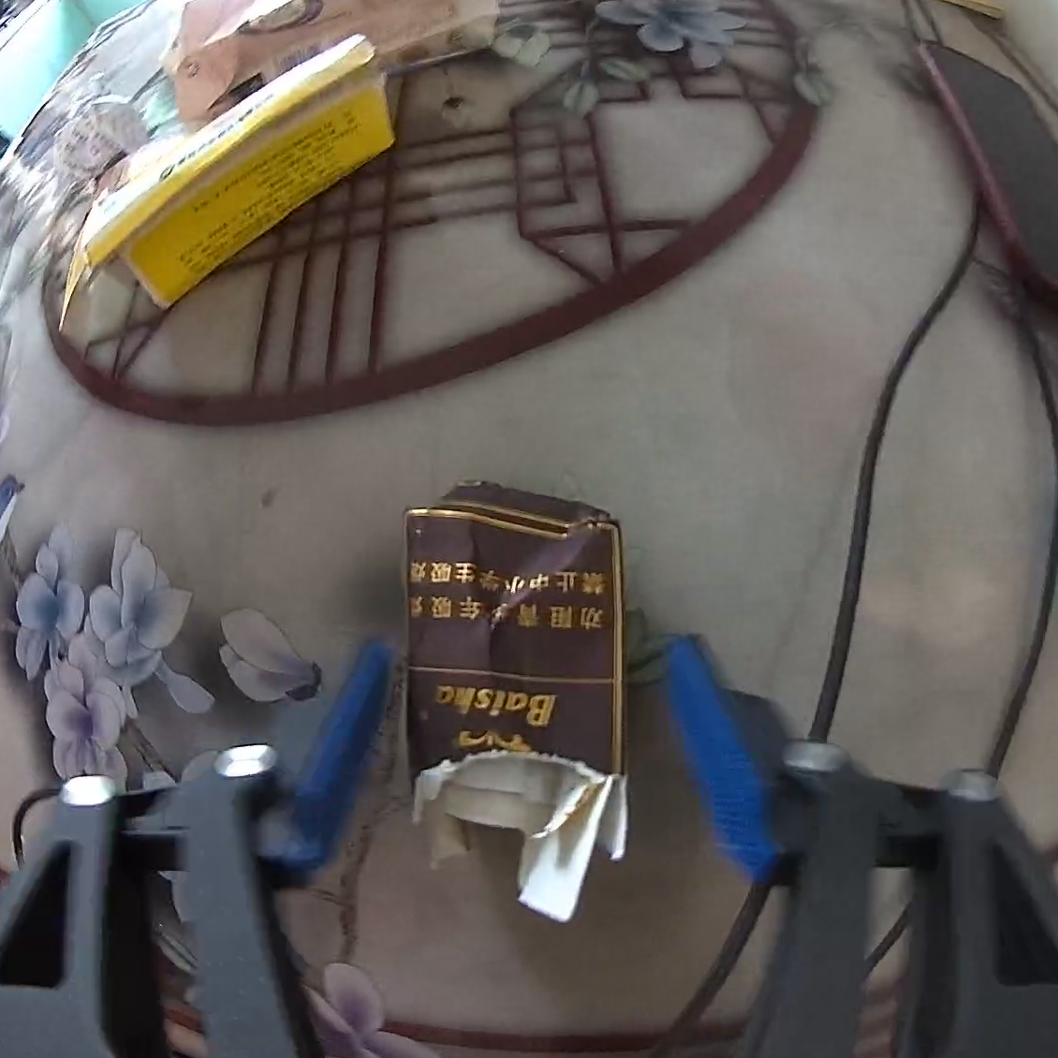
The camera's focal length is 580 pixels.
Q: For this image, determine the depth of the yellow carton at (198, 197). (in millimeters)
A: 155 mm
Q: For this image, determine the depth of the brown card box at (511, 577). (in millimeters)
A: 113 mm
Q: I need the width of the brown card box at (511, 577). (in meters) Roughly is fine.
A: 0.04 m
